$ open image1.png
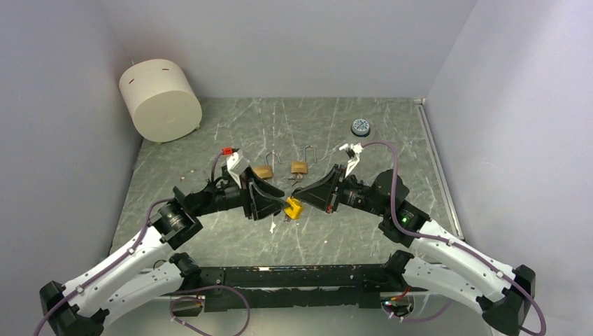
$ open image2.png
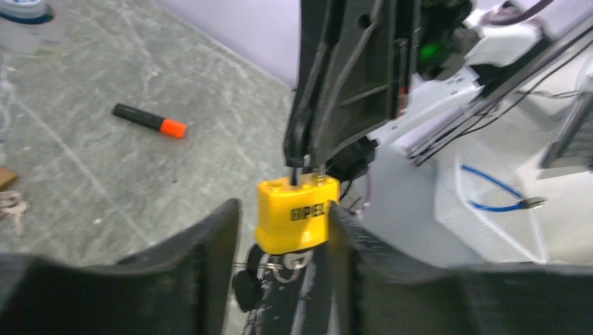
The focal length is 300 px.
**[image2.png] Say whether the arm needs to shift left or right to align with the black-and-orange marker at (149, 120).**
left

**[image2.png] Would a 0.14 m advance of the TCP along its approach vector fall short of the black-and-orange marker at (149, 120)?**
Yes

